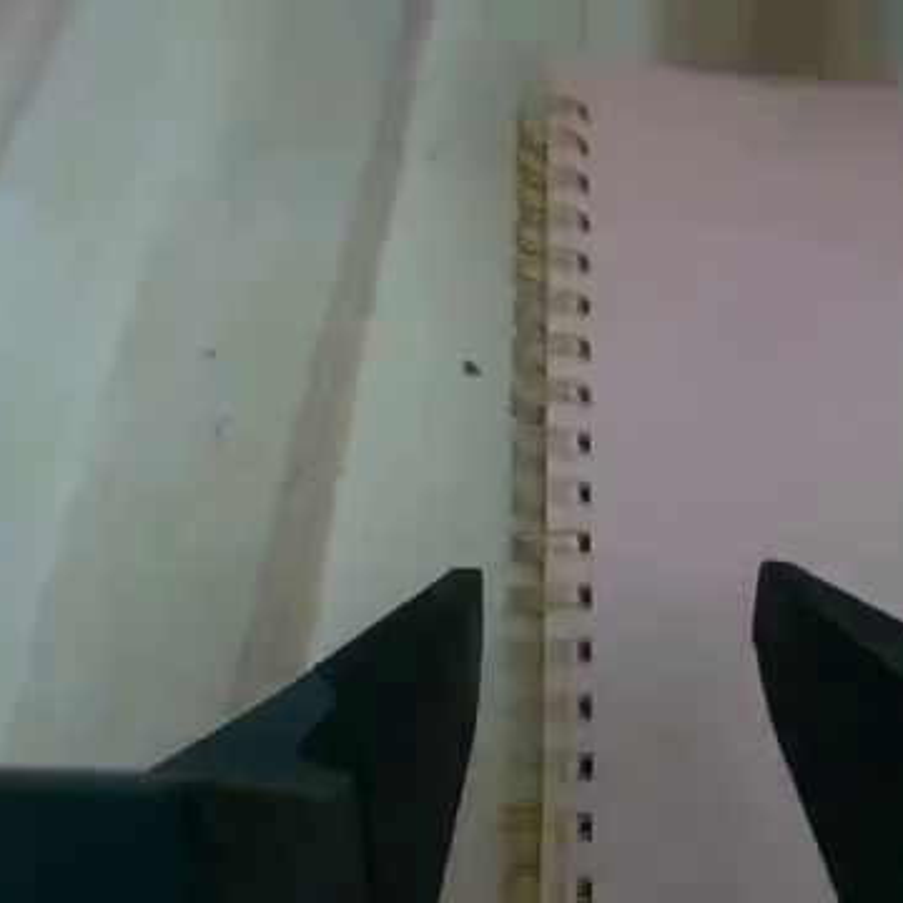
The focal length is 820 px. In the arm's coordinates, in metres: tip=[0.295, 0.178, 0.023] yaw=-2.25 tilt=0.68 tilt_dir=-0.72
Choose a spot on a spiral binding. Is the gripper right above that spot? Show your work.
Spiral binding: pixel (543, 625)
Where the gripper would land: (598, 624)
Gap right in the picture ≈ -0.009 m
Gap up in the picture ≈ 0.000 m
Picture right, in the arm's axes = (cos(yaw), sin(yaw)) = (cos(-2.25), sin(-2.25)) = (-0.628, -0.778)
Picture up, in the arm's axes = (-sin(yaw), cos(yaw)) = (0.778, -0.628)
Move = gap right * picture right + gap up * picture up = -0.009 * (-0.628, -0.778) + 0.000 * (0.778, -0.628) = (0.006, 0.007) m
New position = tip + move = (0.295, 0.178) + (0.006, 0.007) = (0.301, 0.185) m
Length of the move = sqrt(0.006^2 + 0.007^2) = 0.009 m
Lined up (within 0.02 m)? 0.009 < 0.02, so yes
